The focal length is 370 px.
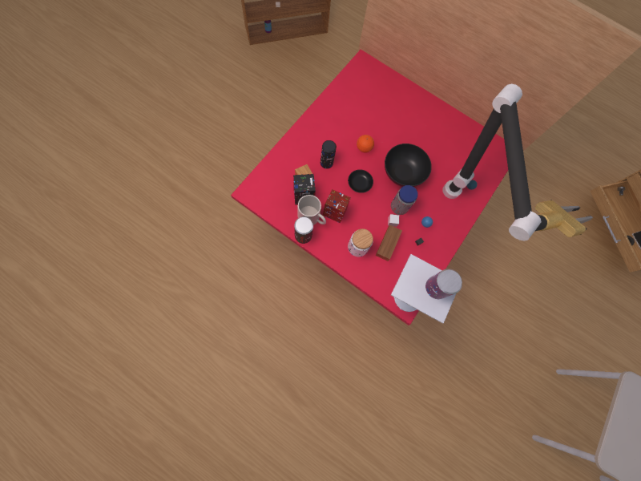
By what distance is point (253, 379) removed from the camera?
1.967 m

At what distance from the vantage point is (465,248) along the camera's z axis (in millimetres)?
2250

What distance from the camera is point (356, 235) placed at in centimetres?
131.0

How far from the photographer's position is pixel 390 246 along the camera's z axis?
1.391m

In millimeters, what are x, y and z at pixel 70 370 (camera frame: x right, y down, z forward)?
(-1290, 671, 1927)

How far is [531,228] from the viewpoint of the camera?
0.929 meters

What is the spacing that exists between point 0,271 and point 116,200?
703 mm

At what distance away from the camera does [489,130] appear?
1.118 m

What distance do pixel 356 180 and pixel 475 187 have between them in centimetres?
47.5

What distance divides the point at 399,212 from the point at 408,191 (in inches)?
4.22

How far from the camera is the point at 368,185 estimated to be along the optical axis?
1.484 metres

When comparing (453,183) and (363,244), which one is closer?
(363,244)

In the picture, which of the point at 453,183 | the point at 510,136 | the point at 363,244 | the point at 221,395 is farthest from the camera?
the point at 221,395

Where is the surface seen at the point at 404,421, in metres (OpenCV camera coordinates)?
(0.437, 0.943, 1.952)

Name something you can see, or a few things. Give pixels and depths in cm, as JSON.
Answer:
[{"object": "bowl", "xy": [407, 165], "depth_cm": 152.5}, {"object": "can", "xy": [304, 229], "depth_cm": 129.5}]

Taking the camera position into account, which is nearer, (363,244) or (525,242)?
(363,244)

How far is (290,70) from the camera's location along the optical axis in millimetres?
2545

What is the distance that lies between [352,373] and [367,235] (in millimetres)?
1009
